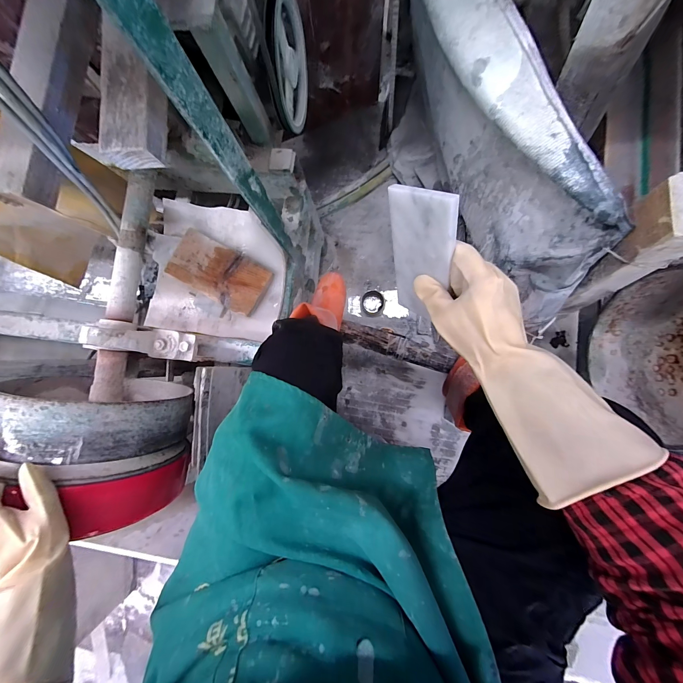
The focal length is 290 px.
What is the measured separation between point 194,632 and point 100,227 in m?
0.71

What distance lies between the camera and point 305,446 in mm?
340

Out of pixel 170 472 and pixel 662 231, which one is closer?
pixel 662 231

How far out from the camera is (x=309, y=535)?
0.32m

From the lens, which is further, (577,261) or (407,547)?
(577,261)

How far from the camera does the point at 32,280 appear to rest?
43.20 inches

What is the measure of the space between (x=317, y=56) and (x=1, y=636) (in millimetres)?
1264

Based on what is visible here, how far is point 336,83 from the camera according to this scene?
3.160ft

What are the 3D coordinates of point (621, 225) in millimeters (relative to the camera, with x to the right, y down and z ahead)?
(360, -149, 371)

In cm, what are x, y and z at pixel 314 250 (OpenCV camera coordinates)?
(-8.5, -28.8, 91.7)

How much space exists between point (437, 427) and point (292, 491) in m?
0.83

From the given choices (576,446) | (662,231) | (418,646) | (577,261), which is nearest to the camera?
(576,446)

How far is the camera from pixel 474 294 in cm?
25.2

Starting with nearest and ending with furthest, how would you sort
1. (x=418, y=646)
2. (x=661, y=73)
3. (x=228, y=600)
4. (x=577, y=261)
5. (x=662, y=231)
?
(x=418, y=646), (x=228, y=600), (x=662, y=231), (x=577, y=261), (x=661, y=73)

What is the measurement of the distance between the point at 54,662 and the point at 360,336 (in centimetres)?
66.1

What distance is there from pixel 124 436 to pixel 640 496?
0.55 m

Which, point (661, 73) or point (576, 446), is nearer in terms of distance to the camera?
point (576, 446)

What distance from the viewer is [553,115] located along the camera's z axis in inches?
16.09

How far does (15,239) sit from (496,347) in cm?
107.3

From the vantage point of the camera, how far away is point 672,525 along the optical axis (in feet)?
0.59

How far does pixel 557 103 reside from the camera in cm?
40.6

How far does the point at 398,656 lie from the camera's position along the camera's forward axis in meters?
0.24

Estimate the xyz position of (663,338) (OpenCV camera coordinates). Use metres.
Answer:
(0.546, -0.006, 0.490)
